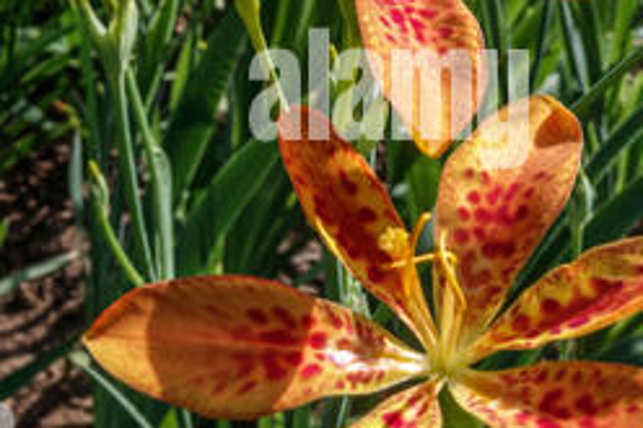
Query: Would you say the orange petal @ (242, 346) lies more than 7 in from where the camera is? Answer in JSON.
Result: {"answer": false}
Query: Please tell me the depth of the orange spotted flower @ (449, 335) as seen from the camera. (in inches) Answer in JSON.
Result: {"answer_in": 6}
Query: Estimate how far from the lens the spot at (488, 208) is. (in inches) Answer in JSON.
Result: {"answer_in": 6}
